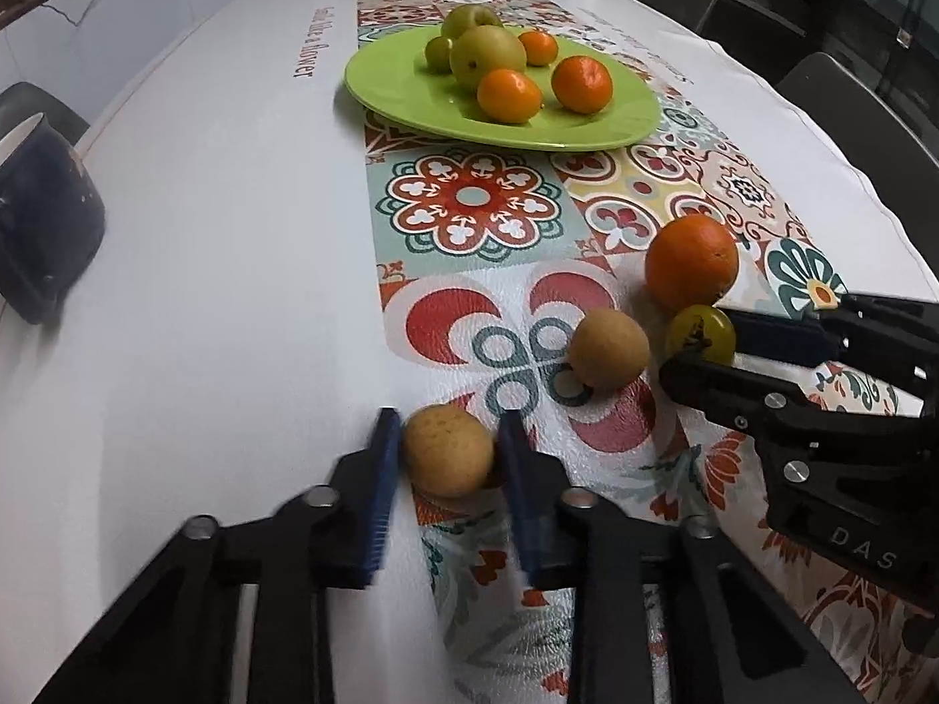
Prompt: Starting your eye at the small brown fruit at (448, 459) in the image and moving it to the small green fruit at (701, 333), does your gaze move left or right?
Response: right

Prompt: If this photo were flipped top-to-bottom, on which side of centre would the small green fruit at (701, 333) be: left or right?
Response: right

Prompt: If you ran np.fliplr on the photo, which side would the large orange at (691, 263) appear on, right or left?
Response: left

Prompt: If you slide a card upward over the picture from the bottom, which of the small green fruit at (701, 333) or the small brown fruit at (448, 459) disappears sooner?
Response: the small brown fruit

